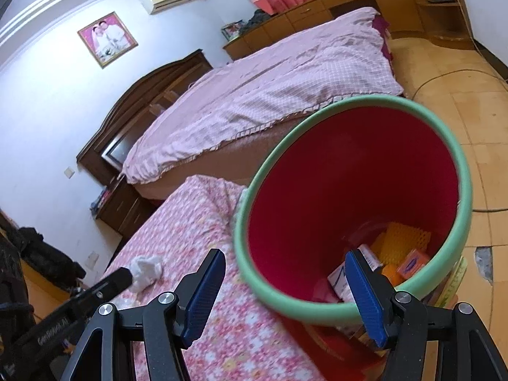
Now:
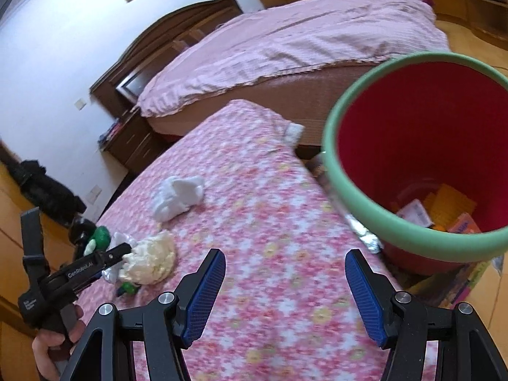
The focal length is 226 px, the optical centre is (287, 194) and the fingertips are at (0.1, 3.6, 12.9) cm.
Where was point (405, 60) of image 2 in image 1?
[325, 112]
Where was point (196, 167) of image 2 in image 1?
[159, 245]
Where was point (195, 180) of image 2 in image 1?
[154, 260]
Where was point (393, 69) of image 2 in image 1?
[314, 124]
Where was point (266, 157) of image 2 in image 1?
[201, 238]
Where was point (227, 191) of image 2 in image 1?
[177, 267]
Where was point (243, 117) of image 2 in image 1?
[192, 196]
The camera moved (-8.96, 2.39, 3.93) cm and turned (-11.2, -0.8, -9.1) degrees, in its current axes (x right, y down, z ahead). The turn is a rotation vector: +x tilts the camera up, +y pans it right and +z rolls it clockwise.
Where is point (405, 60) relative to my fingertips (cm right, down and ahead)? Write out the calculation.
Match in image 1: (325, 112)
Lens distortion: too large to triangulate
Estimated depth ≈ 21.6 cm
Right of the camera ≈ 14.7 cm
Down from the camera ≈ -16.6 cm
From the fingertips = (right, down, depth) - fingertips = (14.7, -16.6, 21.6) - (0.1, 3.6, 12.9) = (14.6, -20.2, 8.7) cm
Between the fingers? no
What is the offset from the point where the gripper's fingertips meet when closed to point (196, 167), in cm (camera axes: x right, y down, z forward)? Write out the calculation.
Match in image 1: (159, 245)
Lens distortion: too large to triangulate
Estimated depth ≈ 30.9 cm
Right of the camera ≈ -13.2 cm
Down from the camera ≈ -3.9 cm
From the fingertips = (right, down, depth) - fingertips = (-13.2, -3.9, 30.9) - (0.1, 3.6, 12.9) = (-13.3, -7.5, 18.0) cm
Between the fingers? no
